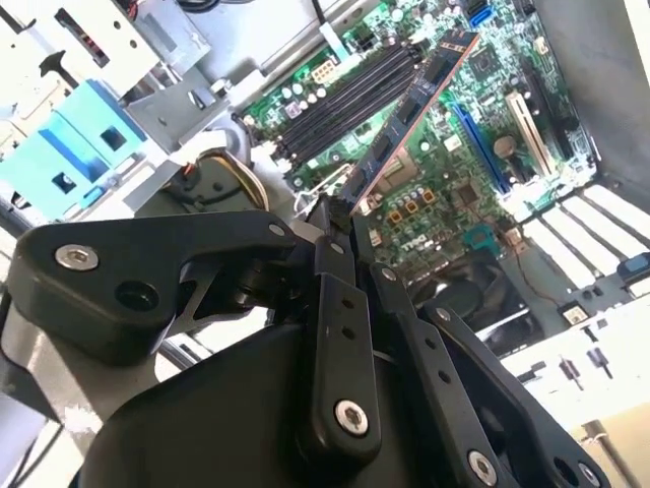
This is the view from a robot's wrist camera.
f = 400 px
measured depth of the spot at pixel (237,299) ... 109 millimeters.
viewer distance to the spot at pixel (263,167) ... 385 millimeters.
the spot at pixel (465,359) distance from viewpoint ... 101 millimeters.
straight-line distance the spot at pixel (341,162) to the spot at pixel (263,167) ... 75 millimeters.
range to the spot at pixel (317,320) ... 83 millimeters.
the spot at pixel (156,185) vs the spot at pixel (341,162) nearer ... The spot at pixel (156,185).
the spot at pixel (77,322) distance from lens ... 65 millimeters.
